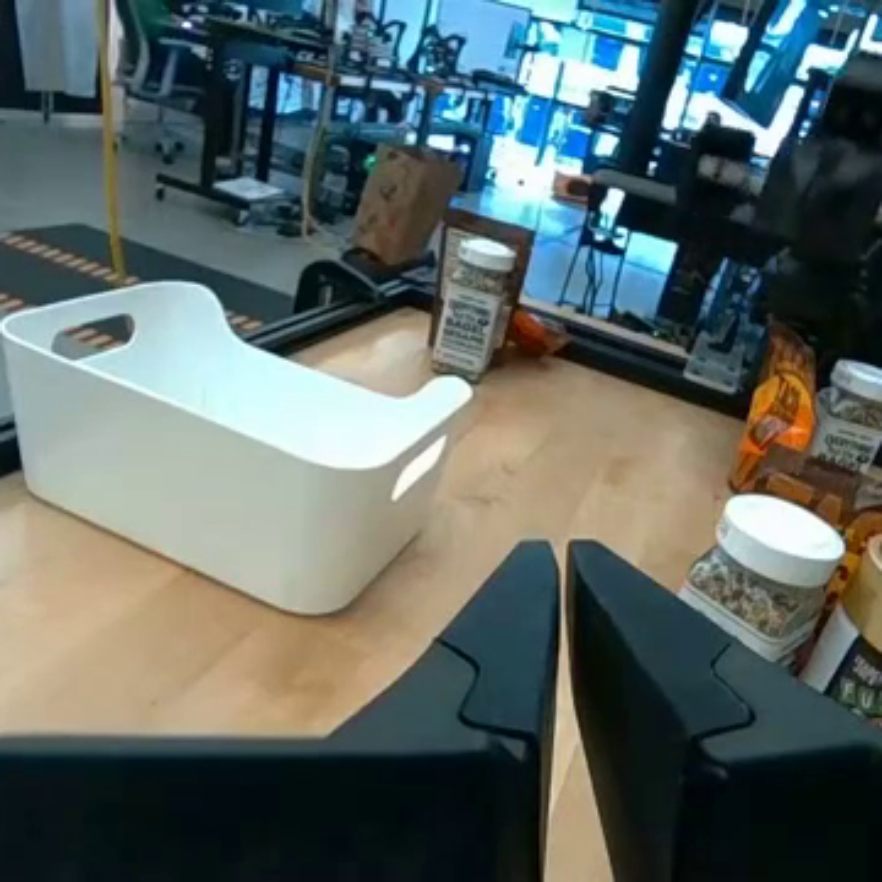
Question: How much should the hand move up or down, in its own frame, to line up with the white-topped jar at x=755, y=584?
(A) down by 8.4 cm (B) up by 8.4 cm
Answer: (A) down by 8.4 cm

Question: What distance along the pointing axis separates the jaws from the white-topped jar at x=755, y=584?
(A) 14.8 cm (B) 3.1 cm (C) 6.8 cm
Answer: (A) 14.8 cm

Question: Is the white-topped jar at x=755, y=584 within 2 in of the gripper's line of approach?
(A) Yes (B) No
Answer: (B) No

